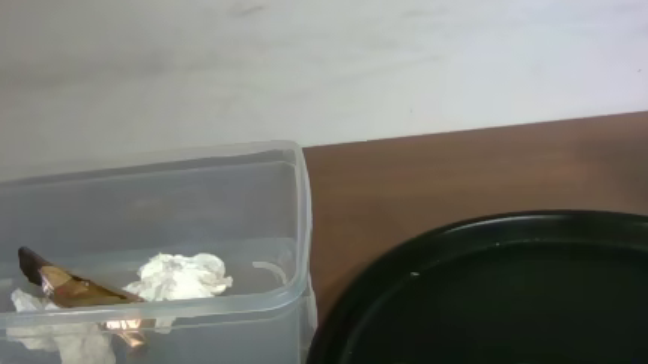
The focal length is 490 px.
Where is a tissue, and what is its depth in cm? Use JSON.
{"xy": [178, 276], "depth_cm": 36.1}
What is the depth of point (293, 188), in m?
0.374
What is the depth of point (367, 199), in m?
0.490
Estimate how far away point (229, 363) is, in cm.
25.0
